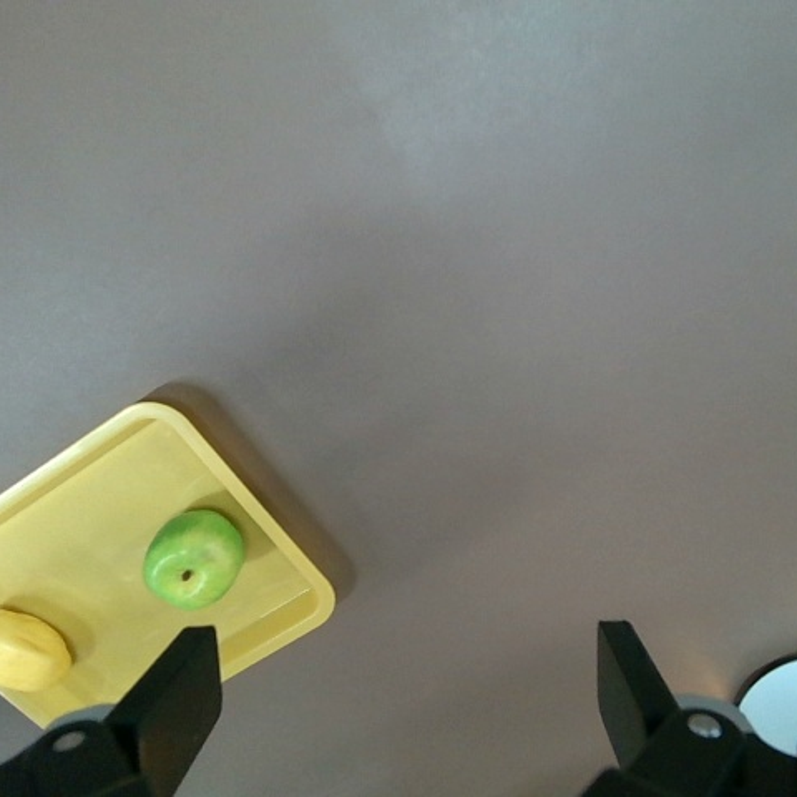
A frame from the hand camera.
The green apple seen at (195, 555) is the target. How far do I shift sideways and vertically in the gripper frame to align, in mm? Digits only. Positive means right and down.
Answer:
(-199, 110)
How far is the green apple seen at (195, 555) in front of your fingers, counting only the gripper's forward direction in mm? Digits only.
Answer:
358
